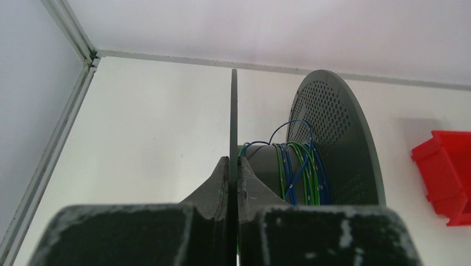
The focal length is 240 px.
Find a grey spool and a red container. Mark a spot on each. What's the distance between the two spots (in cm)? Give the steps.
Grey spool: at (326, 105), depth: about 15.9 cm
Red container: at (442, 154), depth: about 46.2 cm
Gap across the image: about 34.7 cm
Depth gap = 46.2 - 15.9 = 30.3 cm
Distance = sqrt(gap across the image^2 + depth gap^2) = sqrt(34.7^2 + 30.3^2) = 46.1 cm
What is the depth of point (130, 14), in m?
0.53
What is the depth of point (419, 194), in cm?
50.0
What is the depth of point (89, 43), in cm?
60.3
